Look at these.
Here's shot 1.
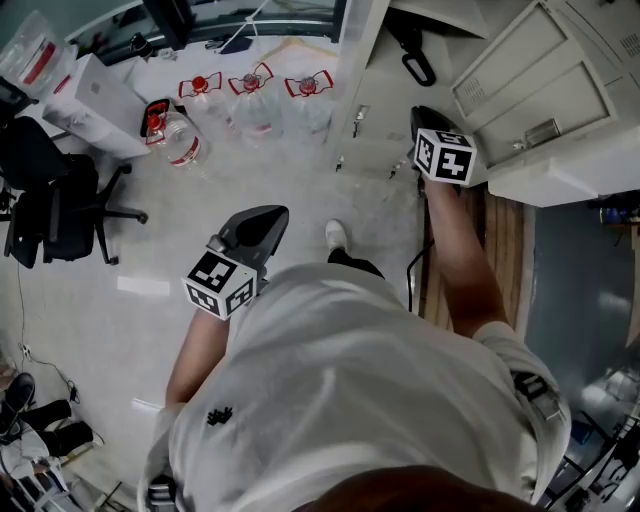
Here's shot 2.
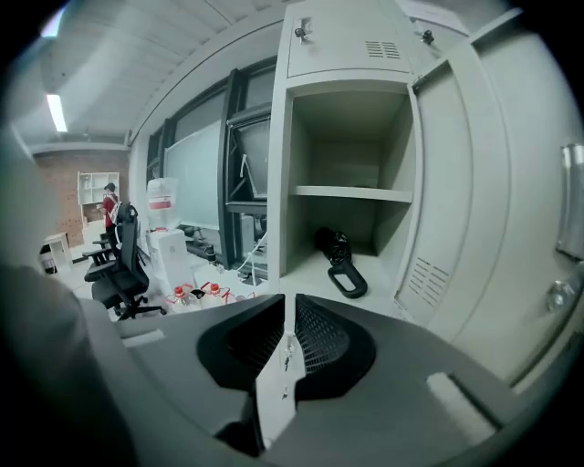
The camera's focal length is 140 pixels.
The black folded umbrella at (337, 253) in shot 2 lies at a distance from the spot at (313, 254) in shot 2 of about 4 inches.
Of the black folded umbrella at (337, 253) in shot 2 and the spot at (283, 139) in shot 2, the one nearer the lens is the spot at (283, 139) in shot 2.
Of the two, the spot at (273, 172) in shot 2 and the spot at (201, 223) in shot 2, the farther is the spot at (201, 223) in shot 2.
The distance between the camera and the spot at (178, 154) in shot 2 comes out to 61 inches.
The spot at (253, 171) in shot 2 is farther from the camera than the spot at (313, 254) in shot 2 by 34 inches.
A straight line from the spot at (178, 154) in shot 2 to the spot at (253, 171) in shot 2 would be 56 inches long.
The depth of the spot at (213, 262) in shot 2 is 54 inches.
